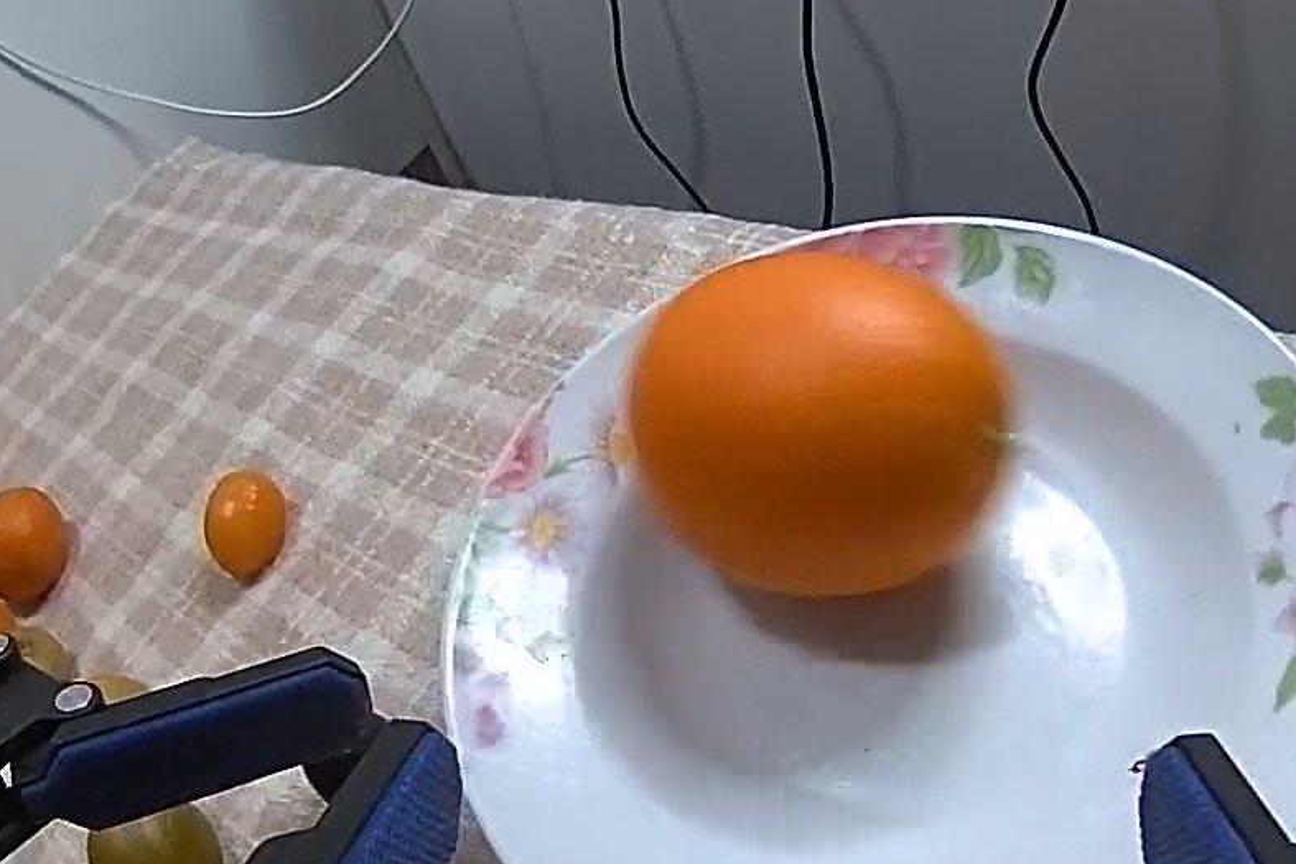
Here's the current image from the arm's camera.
* **the large orange at <817, 402> depth (mm):** 167
* **true width of the large orange at <817, 402> (mm):** 65
* **range to the white flowered plate (mm):** 178
